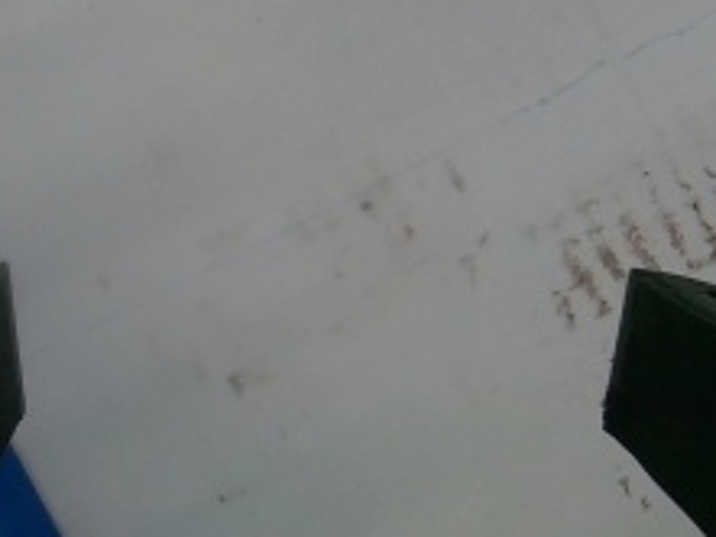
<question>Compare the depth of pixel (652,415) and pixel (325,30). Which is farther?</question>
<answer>pixel (325,30)</answer>
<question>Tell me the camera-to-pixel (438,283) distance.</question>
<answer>252 mm</answer>
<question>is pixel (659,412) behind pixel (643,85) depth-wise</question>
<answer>no</answer>
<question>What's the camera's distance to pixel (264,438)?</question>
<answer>248 mm</answer>
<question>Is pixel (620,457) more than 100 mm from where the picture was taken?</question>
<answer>yes</answer>
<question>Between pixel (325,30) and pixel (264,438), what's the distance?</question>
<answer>143 mm</answer>
